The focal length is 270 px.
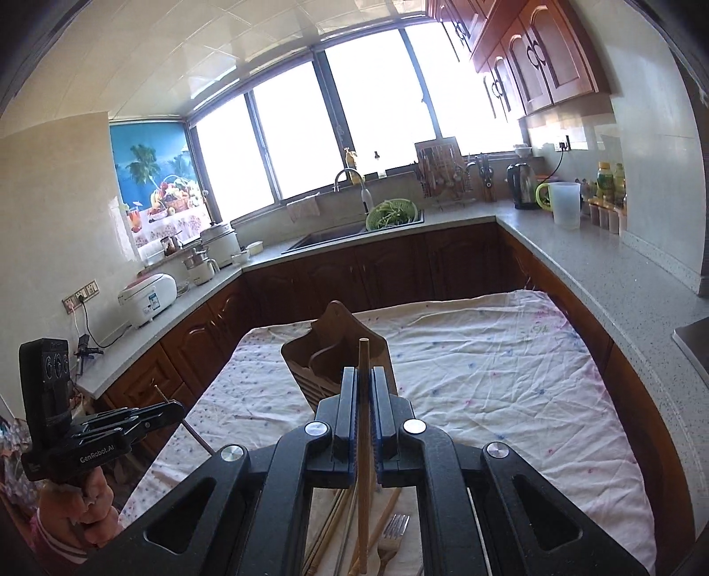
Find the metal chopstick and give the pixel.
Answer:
(195, 437)

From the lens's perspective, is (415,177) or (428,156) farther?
(415,177)

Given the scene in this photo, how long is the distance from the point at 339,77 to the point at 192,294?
5.951 feet

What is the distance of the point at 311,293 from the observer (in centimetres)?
151.9

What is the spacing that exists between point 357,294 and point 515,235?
0.862 meters

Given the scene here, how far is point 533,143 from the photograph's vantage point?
4.473 ft

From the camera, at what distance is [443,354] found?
0.477 metres

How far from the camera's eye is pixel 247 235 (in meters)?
2.053

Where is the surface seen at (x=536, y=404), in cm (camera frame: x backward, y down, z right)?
(-31.0, 14.3, 25.0)

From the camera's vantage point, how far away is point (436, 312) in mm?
582

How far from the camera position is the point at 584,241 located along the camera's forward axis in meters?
0.602

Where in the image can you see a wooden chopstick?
(364, 355)

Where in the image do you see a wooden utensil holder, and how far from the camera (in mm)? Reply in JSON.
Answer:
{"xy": [319, 355], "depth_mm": 343}

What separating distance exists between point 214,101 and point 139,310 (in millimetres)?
1925

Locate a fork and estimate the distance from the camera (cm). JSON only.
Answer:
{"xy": [392, 536], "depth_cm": 21.7}

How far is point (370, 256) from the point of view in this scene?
1.339 meters

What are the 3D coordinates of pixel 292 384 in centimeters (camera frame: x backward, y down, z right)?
(-51.6, 15.9, -13.5)

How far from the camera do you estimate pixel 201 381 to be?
1135 mm

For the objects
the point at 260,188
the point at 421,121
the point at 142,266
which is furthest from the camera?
the point at 260,188

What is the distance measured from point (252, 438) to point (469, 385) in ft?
1.211

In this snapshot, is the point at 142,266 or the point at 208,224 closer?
the point at 142,266
